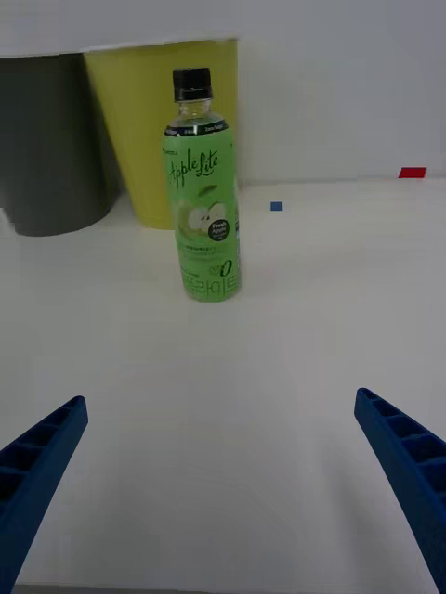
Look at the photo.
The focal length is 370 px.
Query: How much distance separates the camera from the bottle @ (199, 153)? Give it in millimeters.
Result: 289 millimeters
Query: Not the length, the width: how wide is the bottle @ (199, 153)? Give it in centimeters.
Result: 5.9 centimeters
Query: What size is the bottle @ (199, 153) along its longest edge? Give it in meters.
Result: 0.201 meters
